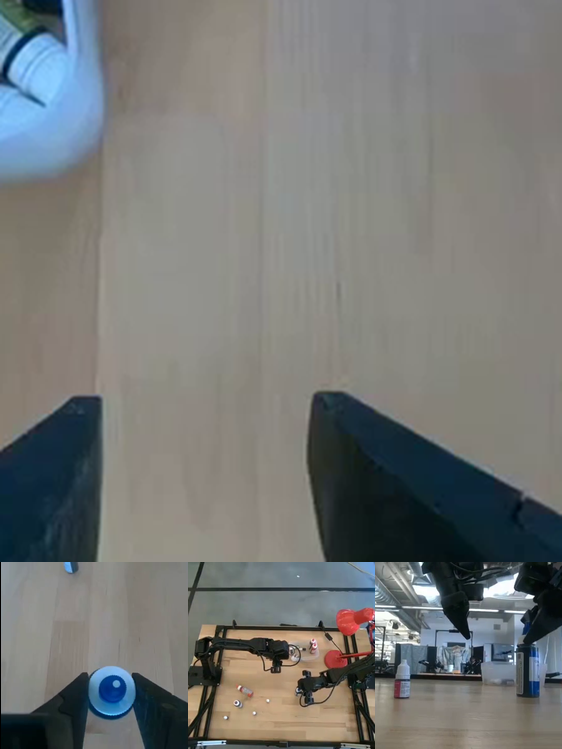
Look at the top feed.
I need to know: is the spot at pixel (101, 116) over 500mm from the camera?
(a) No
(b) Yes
(a) No
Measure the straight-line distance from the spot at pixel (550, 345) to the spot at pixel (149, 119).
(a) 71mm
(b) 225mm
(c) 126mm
(c) 126mm
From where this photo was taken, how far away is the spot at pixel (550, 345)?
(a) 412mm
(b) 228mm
(b) 228mm
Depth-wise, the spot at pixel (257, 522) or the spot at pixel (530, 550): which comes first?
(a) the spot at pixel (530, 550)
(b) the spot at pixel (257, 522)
(a) the spot at pixel (530, 550)
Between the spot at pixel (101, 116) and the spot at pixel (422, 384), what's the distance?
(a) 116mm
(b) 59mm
(a) 116mm
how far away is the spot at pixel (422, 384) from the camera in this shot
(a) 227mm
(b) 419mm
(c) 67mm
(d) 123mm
(a) 227mm
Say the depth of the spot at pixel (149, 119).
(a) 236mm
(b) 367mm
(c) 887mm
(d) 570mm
(a) 236mm
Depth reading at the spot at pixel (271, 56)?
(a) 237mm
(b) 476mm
(a) 237mm
